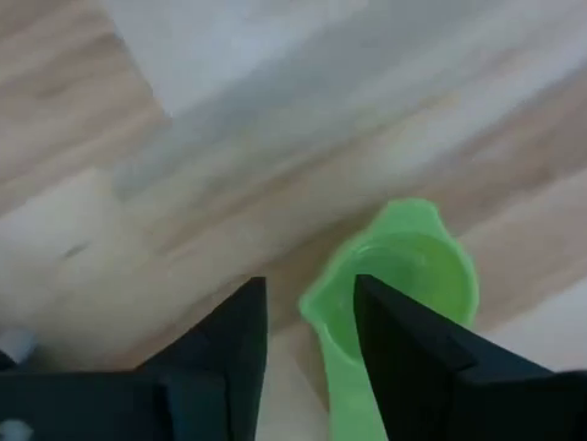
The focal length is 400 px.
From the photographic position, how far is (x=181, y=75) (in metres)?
0.13

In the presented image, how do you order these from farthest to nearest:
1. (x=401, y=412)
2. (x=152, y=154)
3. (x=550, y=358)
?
(x=550, y=358), (x=152, y=154), (x=401, y=412)

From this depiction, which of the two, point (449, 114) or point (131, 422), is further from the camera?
point (449, 114)

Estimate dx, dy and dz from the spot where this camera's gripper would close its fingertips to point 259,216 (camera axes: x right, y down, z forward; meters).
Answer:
(-0.017, -0.022, 0.036)

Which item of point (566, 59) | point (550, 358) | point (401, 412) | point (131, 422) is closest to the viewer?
point (131, 422)

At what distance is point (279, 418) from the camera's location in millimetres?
164

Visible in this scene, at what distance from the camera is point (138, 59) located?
0.13 metres

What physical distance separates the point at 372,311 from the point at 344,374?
0.276 feet

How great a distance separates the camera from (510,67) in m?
0.15

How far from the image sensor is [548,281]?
0.574 ft

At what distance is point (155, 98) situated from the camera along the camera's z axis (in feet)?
0.43

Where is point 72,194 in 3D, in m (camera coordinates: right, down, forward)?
(-0.076, -0.009, 0.132)

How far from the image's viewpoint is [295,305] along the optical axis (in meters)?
0.15

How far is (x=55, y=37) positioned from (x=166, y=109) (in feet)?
0.13

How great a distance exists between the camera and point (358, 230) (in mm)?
154

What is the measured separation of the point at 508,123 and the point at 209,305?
0.13 metres

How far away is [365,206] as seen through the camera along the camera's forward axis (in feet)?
0.50

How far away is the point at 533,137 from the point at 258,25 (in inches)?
4.49

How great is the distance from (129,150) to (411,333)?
108 millimetres

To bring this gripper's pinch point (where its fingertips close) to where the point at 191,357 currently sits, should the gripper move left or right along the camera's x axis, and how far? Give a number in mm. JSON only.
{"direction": "left", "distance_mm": 21}

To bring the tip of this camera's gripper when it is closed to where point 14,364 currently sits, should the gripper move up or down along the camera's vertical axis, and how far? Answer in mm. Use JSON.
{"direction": "down", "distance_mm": 28}

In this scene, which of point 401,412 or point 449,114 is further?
point 449,114

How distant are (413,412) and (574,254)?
14.3 cm

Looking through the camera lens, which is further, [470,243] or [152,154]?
[470,243]

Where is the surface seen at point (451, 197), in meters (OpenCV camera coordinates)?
(0.062, -0.009, 0.158)

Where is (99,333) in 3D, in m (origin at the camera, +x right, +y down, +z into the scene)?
(-0.072, 0.042, 0.143)

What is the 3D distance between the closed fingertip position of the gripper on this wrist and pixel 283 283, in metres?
0.04
